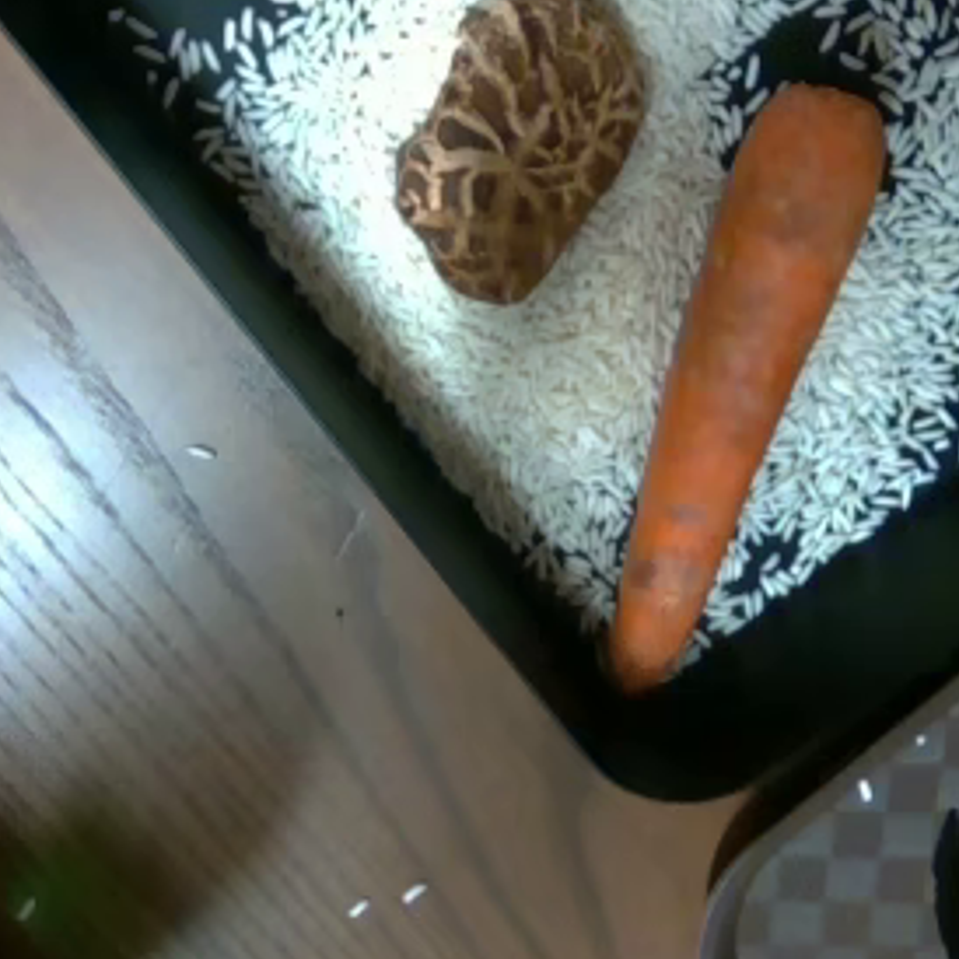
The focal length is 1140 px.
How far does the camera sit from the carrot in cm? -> 22.0 centimetres
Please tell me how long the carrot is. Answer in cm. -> 13.6 centimetres
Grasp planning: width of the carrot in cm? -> 2.4 centimetres
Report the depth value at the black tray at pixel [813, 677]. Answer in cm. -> 26.2 centimetres
